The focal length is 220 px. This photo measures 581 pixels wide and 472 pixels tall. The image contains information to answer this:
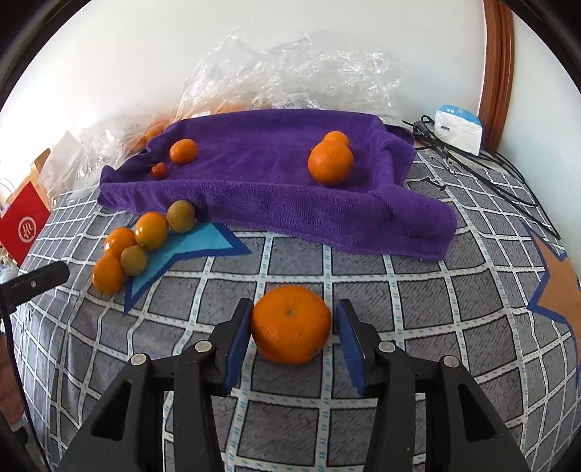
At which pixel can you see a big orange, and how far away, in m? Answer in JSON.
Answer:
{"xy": [289, 323], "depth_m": 0.095}

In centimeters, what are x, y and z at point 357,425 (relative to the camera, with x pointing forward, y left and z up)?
(8.1, -3.1, -8.8)

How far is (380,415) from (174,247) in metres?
0.183

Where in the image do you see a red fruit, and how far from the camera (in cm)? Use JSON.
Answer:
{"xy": [159, 170], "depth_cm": 23.2}

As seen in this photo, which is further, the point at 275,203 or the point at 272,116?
the point at 272,116

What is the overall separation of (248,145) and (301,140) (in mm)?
70

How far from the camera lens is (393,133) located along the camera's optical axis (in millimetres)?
254

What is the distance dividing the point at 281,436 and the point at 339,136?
10.05 inches

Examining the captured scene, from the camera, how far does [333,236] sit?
0.152 meters

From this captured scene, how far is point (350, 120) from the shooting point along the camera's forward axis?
0.262m

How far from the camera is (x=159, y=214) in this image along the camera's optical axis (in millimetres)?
165

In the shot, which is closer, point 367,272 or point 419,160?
point 367,272

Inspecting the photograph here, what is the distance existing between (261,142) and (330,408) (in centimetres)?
29.6

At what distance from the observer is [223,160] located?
9.83 inches

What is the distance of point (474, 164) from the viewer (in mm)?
243

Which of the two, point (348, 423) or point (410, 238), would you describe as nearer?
point (348, 423)

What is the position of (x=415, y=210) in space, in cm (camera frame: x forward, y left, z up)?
(12.8, -7.7, 2.4)

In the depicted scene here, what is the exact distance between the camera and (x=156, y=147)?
0.266 m

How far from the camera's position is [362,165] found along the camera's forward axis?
221 mm
